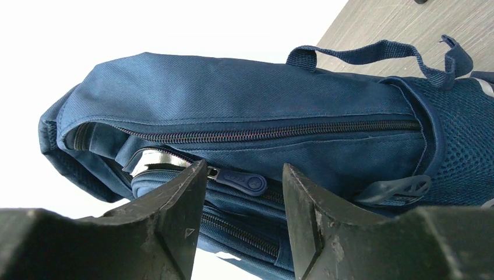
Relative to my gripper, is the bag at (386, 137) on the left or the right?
right
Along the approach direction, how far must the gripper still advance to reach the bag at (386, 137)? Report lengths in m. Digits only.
0.019
